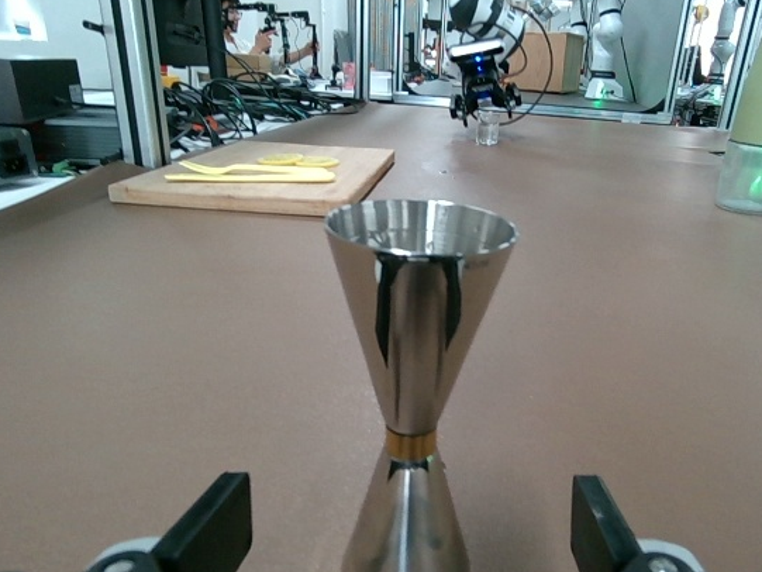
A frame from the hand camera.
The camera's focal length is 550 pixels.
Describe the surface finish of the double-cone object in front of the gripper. It has a smooth, shiny, mirror-like finish with dark reflections and a copper-colored band at its narrow middle.
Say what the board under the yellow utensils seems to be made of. The board seems to be made of light-colored wood.
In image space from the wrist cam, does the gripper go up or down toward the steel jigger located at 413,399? Up
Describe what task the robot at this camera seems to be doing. The robot seems to be positioning its open gripper around a metal jigger, probably to pick it up.
